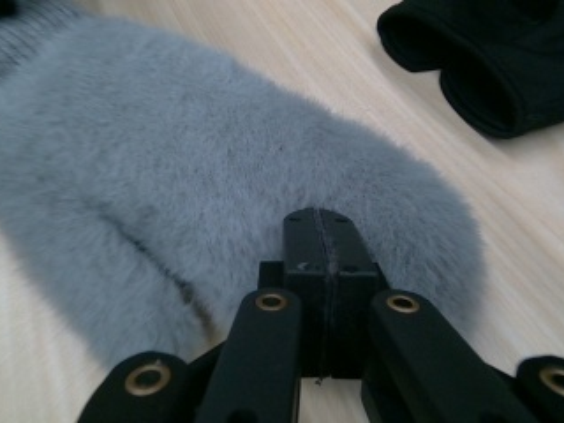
Query: whether the point at x=355, y=321 is farther from the viewer than the point at x=83, y=323
Yes or no?
Result: no
Query: Am I right that the point at x=265, y=51 is closer to the camera than the point at x=237, y=182, or not? Yes or no?
Result: no
Query: distance from camera to the point at x=415, y=282?
Result: approx. 4.2 in
Query: How far from the point at x=355, y=321 is the point at x=265, y=51?
Result: approx. 5.5 in
